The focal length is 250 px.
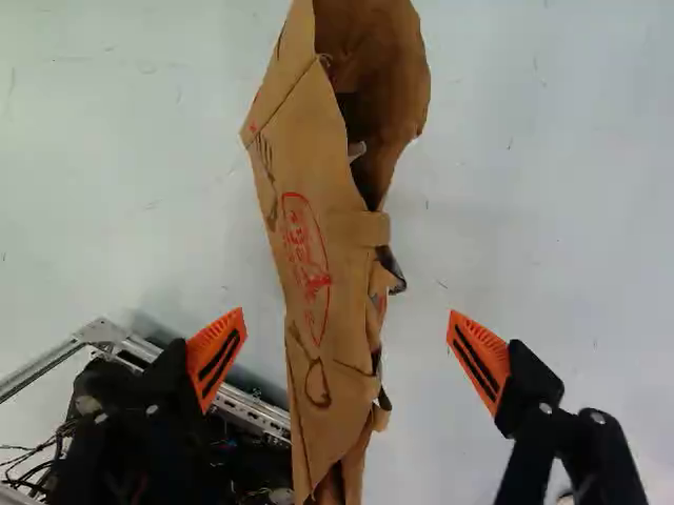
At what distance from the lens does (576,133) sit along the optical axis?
39.6 centimetres

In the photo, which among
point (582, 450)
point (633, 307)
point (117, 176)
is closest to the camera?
point (582, 450)

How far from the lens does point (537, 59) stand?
364 millimetres

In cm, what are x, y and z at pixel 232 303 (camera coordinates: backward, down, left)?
(-50.3, 8.1, 23.3)

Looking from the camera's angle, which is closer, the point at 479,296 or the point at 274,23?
the point at 274,23

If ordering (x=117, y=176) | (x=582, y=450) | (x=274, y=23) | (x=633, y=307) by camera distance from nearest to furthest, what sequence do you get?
(x=582, y=450) → (x=274, y=23) → (x=117, y=176) → (x=633, y=307)

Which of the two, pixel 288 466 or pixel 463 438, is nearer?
pixel 288 466

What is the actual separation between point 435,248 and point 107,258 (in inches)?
24.68

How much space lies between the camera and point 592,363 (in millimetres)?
540

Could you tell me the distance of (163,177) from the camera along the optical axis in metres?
0.43

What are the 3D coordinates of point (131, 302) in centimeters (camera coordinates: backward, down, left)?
(-50.6, 8.0, 44.4)

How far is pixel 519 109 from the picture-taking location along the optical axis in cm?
38.8

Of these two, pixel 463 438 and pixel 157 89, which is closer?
pixel 157 89

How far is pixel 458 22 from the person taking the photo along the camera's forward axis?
1.156 feet

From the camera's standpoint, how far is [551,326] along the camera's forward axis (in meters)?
0.51

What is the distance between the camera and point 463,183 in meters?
0.42

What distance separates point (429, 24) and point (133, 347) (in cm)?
72.4

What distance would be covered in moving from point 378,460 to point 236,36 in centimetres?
92.2

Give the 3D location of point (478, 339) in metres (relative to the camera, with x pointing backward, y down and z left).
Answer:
(-0.142, 0.043, -0.074)

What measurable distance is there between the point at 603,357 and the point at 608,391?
11.0 cm

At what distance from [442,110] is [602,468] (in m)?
0.44

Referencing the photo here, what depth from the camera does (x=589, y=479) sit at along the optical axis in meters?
0.09

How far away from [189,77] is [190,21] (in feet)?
0.24
